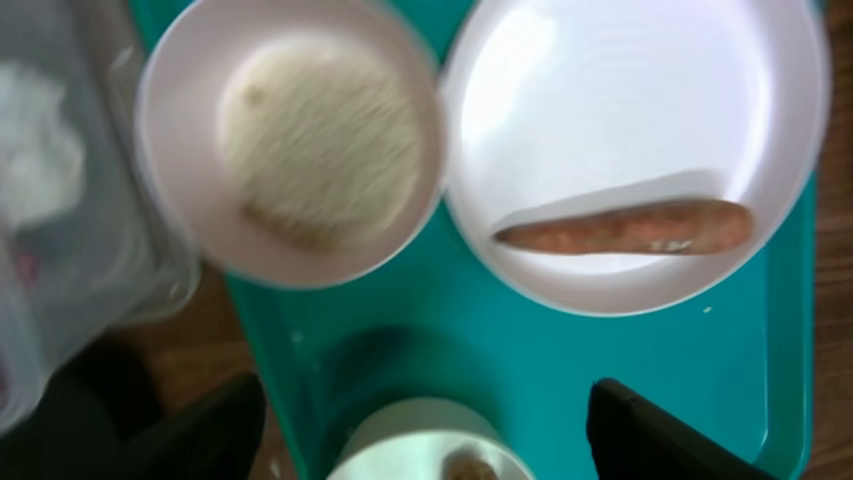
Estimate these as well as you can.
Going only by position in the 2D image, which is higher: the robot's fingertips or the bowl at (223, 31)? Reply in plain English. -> The bowl at (223, 31) is higher in the 2D image.
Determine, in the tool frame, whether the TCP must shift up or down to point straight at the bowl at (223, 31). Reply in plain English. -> It's up in the gripper's frame.
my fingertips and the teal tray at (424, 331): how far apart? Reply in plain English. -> That's about 15.0 cm.
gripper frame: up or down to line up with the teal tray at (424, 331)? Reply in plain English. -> You'd move down.
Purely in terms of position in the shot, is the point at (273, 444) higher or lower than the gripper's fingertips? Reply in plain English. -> In the shot, the point at (273, 444) appears lower than the gripper's fingertips.
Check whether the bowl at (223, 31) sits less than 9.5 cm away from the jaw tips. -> no
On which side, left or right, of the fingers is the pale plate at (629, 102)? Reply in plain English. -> Confirmed: right.
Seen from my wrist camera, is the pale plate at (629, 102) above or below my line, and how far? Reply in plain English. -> A correction of 4.0 cm up.
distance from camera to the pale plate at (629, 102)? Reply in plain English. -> Its depth is about 21.8 cm.
